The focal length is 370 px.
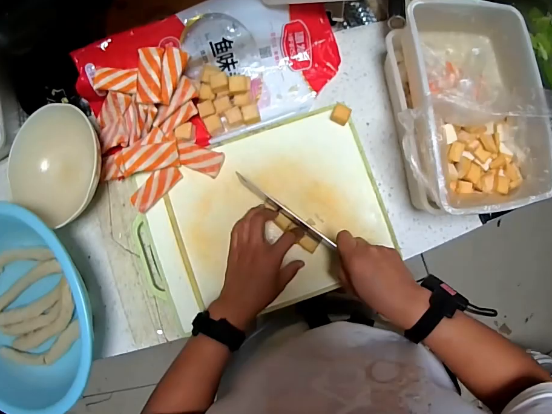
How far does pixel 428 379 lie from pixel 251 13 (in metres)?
0.534

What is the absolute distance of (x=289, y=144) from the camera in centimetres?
56.0

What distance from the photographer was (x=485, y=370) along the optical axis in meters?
0.339

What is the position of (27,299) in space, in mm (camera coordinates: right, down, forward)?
(-434, 164, 528)

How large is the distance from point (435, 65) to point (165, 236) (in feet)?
1.557

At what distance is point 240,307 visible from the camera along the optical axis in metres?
0.450

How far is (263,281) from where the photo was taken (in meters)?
0.466

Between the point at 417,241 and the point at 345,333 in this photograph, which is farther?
the point at 417,241

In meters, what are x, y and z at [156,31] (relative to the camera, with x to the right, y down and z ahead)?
(-0.182, -0.260, 0.495)

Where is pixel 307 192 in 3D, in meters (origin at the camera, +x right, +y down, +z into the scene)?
(0.047, -0.021, 0.554)

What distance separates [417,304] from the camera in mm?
397

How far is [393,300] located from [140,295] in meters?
0.385

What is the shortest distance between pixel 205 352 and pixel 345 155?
343 mm

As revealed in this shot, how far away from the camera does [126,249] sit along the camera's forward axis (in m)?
0.568

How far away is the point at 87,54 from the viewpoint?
484 millimetres

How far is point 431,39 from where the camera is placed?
491mm

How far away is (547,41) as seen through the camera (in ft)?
1.968

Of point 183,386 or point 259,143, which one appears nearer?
point 183,386

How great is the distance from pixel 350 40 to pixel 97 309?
627 millimetres

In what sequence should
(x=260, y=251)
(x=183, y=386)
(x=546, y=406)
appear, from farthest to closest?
(x=260, y=251) > (x=183, y=386) > (x=546, y=406)

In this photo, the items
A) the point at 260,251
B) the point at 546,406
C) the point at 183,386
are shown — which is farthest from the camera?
the point at 260,251

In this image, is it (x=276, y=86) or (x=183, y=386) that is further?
(x=276, y=86)

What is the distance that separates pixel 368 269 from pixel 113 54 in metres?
0.471
